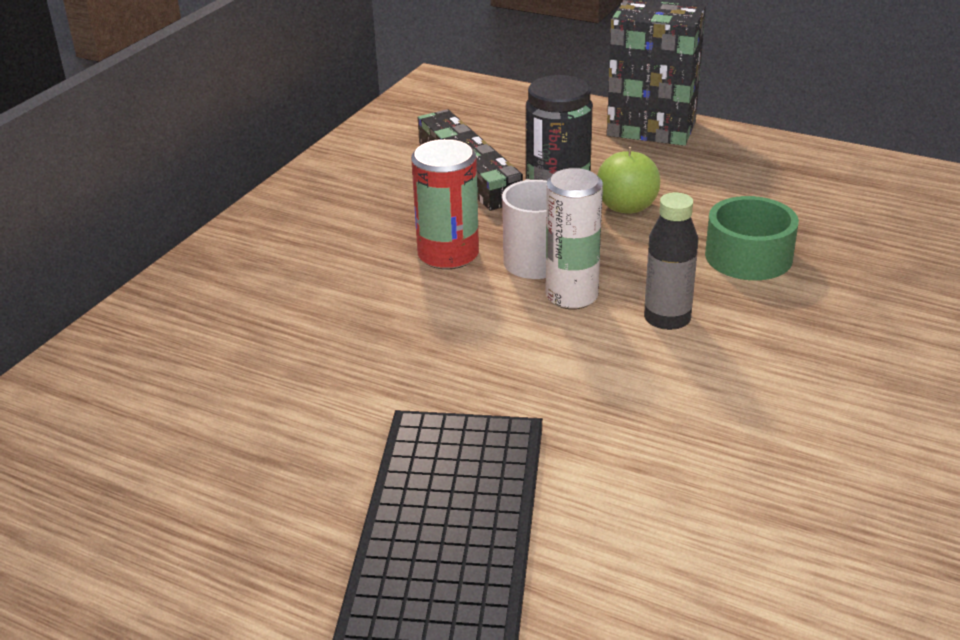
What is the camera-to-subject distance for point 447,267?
1.246 metres

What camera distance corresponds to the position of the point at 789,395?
1.067m

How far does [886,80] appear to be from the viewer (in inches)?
125.29

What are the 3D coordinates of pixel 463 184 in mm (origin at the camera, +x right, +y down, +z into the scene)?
(-17, -136, 1197)

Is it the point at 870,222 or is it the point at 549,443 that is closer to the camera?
the point at 549,443

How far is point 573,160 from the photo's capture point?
4.171ft

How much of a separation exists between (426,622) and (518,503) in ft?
0.441

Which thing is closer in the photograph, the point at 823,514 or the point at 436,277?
the point at 823,514

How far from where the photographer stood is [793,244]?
4.000 ft

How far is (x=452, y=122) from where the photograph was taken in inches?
57.24

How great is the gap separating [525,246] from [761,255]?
0.238 meters

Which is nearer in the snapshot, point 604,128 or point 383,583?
point 383,583

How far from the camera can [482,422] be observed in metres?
1.021

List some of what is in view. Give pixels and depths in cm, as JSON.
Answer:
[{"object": "jar", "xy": [558, 126], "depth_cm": 124.5}, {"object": "mug", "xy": [525, 229], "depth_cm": 120.1}]

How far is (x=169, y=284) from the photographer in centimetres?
124.2

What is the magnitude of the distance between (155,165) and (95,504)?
0.520m

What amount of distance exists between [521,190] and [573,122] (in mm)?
90

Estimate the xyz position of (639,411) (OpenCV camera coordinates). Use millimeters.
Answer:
(141, 81, 1054)
